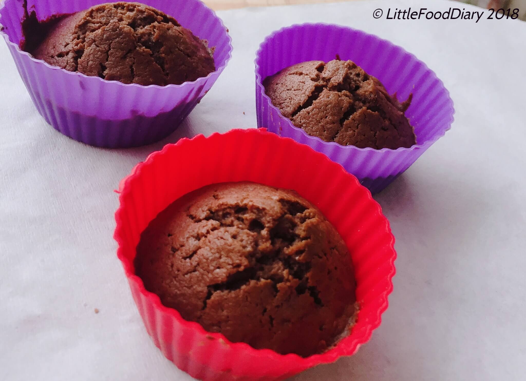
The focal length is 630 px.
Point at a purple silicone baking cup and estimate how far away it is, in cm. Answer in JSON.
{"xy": [378, 66], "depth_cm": 22.6}
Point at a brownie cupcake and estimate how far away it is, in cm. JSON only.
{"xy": [251, 267], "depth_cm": 14.9}
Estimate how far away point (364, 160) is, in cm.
18.6
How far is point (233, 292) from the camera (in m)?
0.146
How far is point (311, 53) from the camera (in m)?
0.228
